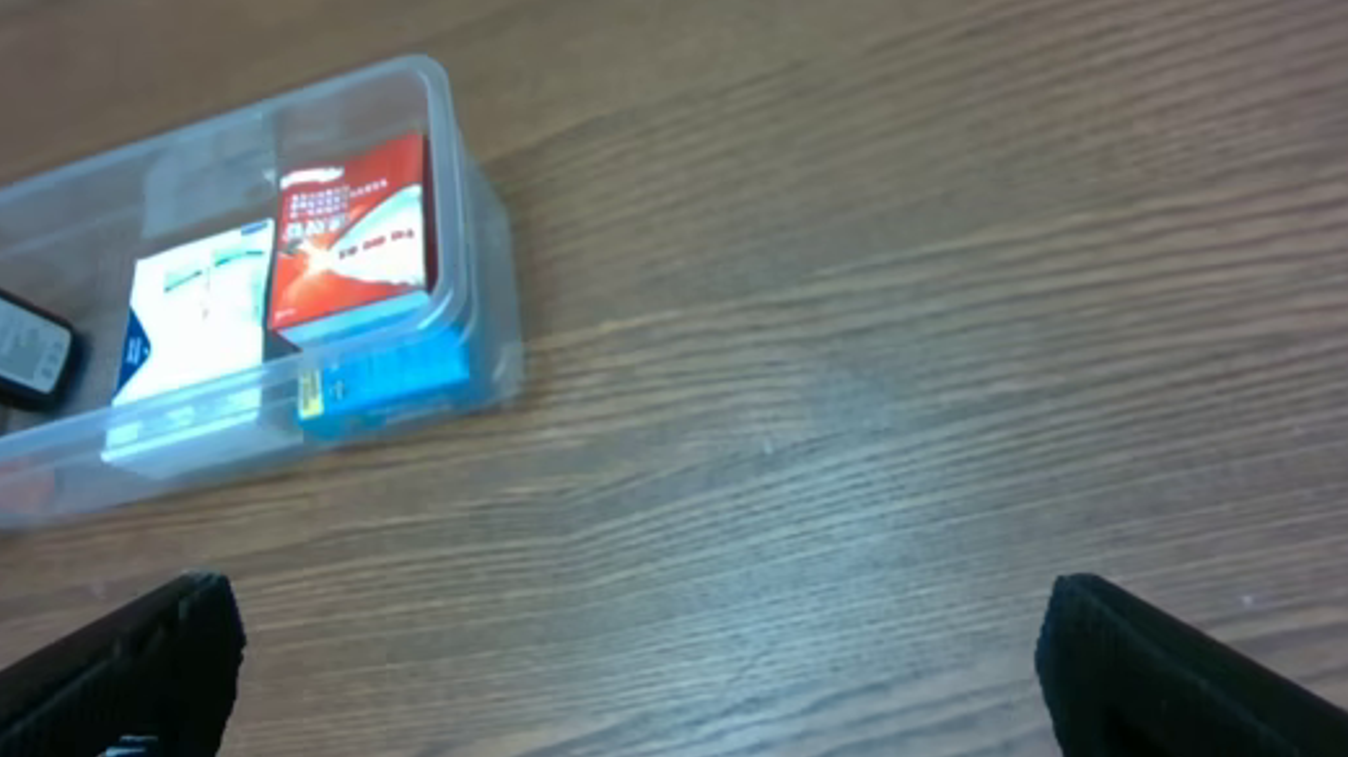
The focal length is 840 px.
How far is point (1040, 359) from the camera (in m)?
0.330
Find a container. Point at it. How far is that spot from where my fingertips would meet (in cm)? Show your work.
Where the fingertips would meet: pixel (625, 621), depth ≈ 9.5 cm
Container: pixel (50, 237), depth ≈ 41.0 cm
Ahead = object depth − fingertip depth = 41.0 − 9.5 = 31.5 cm
Right of the fingertips ≈ -28.3 cm
Down from the fingertips ≈ -7.2 cm
Total distance = √(ahead² + right² + down²) = √(31.5² + (-28.3)² + (-7.2)²) = 43.0 cm
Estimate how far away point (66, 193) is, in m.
0.385
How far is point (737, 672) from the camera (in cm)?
31.0
